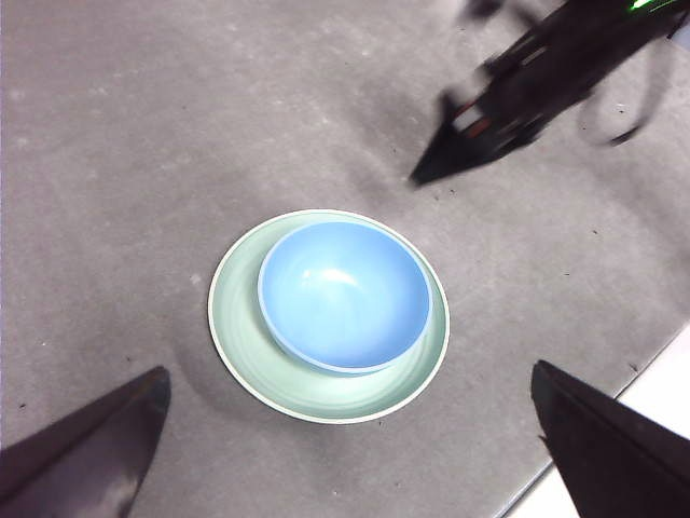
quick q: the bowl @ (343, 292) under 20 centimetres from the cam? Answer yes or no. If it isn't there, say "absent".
no
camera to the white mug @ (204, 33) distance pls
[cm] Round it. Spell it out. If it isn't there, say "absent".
absent
